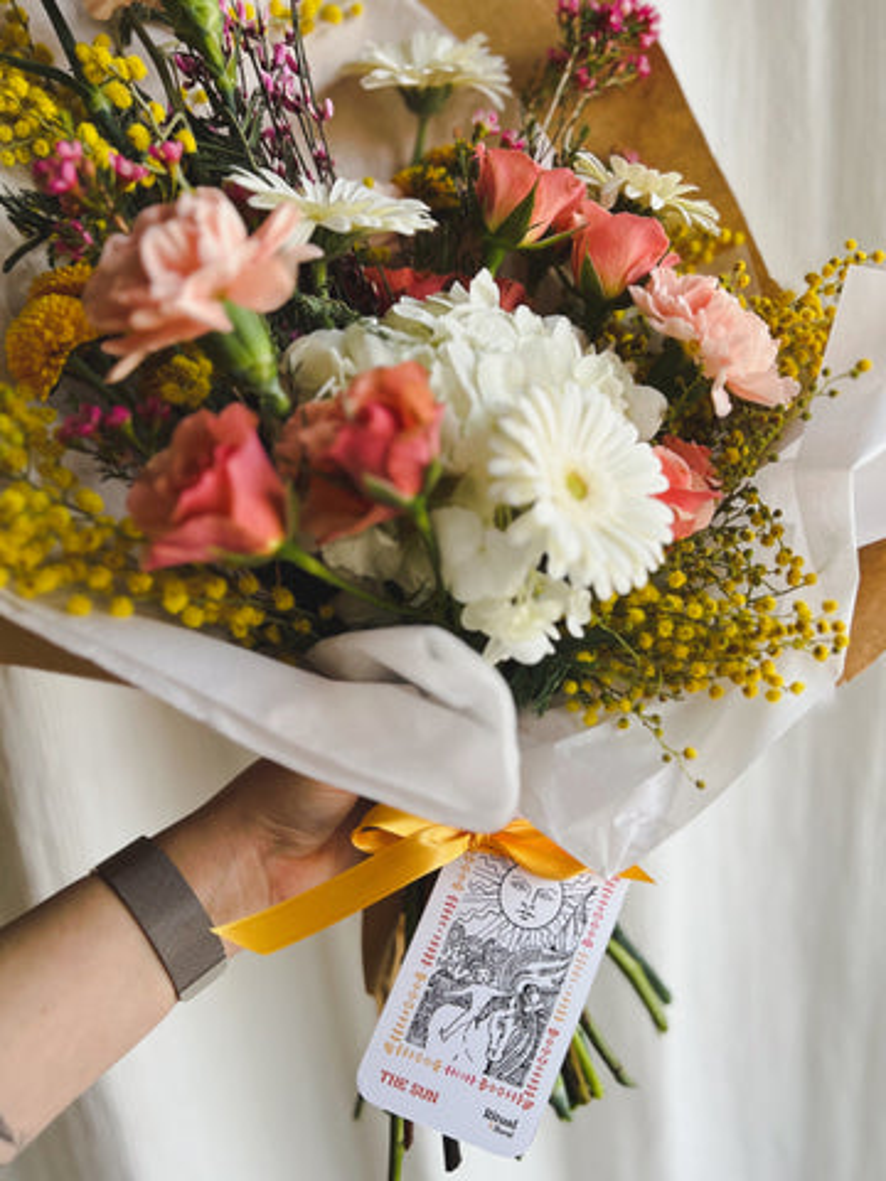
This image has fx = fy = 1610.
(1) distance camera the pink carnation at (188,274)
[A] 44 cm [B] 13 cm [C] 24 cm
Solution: A
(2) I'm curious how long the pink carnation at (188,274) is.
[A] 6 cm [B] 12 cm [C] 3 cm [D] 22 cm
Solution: A
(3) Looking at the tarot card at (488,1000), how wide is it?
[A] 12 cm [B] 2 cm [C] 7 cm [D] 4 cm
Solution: C
